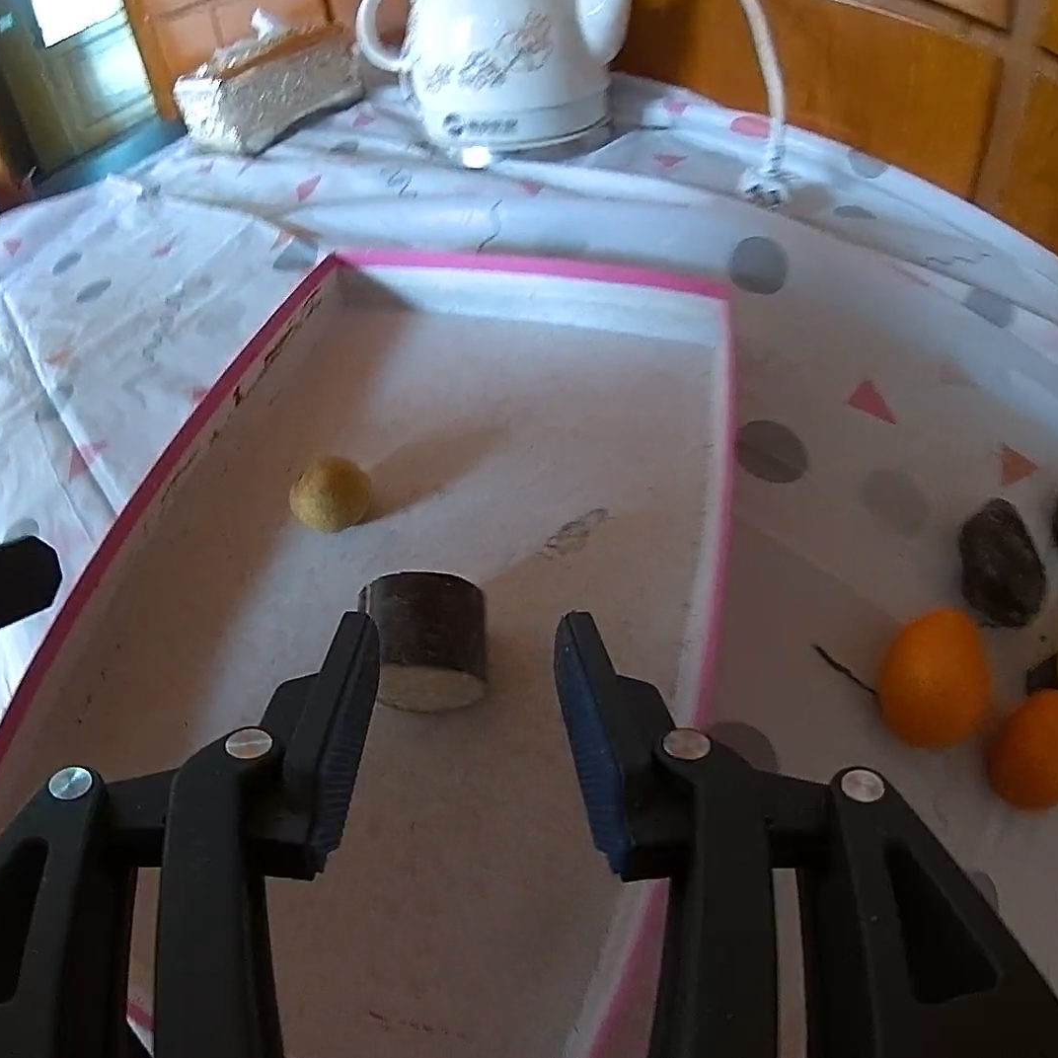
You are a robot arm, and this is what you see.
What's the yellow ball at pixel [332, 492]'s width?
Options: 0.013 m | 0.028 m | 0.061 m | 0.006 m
0.028 m
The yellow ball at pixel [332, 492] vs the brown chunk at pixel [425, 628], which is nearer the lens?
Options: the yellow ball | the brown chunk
the brown chunk
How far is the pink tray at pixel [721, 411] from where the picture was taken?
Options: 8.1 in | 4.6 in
8.1 in
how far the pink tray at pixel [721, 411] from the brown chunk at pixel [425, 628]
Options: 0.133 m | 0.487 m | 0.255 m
0.133 m
